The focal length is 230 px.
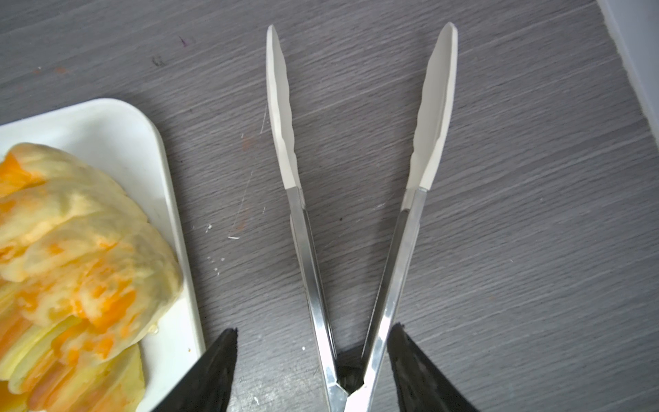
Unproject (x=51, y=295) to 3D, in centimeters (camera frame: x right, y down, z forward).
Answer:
(-12.0, 3.7, 10.5)

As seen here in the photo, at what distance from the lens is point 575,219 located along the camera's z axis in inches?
5.79

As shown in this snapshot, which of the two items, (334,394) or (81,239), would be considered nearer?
(81,239)

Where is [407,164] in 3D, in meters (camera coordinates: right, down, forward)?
(0.061, -0.027, 0.152)

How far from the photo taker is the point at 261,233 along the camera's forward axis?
0.500ft

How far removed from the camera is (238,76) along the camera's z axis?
15.9 cm

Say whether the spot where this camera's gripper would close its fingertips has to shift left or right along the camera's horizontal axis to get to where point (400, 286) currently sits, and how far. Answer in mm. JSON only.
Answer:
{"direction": "right", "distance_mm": 49}

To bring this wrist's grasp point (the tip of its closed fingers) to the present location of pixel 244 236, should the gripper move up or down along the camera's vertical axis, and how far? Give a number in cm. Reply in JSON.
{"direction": "up", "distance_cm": 3.3}

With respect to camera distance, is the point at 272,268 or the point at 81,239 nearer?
the point at 81,239

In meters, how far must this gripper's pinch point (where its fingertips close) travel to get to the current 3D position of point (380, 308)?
0.054

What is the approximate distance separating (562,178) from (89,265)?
272 millimetres

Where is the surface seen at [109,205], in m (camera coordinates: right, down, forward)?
(-0.111, -0.002, 0.126)

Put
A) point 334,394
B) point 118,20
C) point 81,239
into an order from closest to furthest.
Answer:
point 81,239 < point 334,394 < point 118,20

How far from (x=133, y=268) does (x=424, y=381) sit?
0.130 m

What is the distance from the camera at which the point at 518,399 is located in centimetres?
14.2

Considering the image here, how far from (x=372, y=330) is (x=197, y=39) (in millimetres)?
214

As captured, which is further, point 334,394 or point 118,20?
point 118,20

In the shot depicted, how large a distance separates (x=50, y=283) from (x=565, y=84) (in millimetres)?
310

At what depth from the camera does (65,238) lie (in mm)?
107

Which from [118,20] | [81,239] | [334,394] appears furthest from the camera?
[118,20]

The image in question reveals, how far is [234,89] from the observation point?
159 mm

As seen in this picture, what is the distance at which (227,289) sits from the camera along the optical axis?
15.1cm

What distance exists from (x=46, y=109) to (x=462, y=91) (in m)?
0.288

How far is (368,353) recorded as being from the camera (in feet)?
0.438

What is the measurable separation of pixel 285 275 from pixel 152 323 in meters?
0.074

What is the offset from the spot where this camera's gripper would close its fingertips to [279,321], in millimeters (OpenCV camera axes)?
(-21, 17, 55)

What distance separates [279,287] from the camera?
0.493 feet
